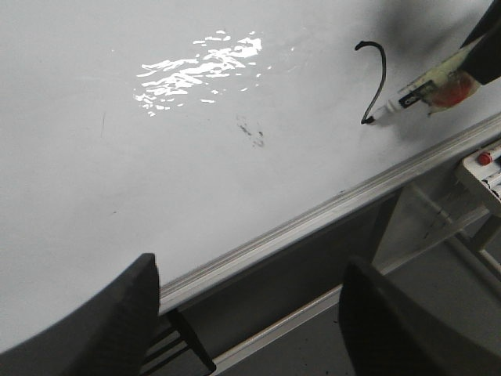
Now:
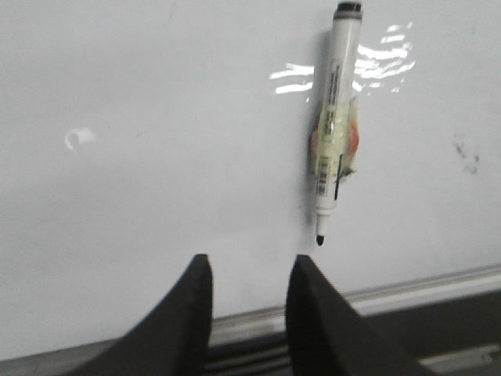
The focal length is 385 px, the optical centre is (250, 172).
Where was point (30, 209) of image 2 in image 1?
out of view
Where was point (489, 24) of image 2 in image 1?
[238, 18]
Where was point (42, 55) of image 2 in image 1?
out of view
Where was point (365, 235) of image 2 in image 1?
[185, 222]
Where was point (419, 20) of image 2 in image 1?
[176, 23]
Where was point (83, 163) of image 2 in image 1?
out of view
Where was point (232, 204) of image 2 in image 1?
[42, 227]
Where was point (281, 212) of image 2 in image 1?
[97, 222]
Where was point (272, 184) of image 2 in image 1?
[80, 198]
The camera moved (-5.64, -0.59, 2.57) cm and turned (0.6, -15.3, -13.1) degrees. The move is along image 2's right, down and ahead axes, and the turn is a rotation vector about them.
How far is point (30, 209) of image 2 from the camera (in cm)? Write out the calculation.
Same point in image 1: out of view, so can't triangulate
Depth by eye ≈ 24.6 cm
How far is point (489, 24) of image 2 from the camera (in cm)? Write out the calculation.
Same point in image 1: (238, 18)
Lens distortion: small
With the camera's turn undone = (238, 18) rotated by (-0.6, 15.3, 13.1) degrees = (378, 30)
Parallax in x = 378 - 489 = -111 px
Pixels from centre = 378 - 250 = 128 px
Depth = (focal length × move right - pixels from centre × move ahead) / parallax = (385 × (-5.64) - 128 × 2.57) / (-111) = (-2171.4 - 328.96) / (-111) = -2500.36 / (-111) = 22.5 cm
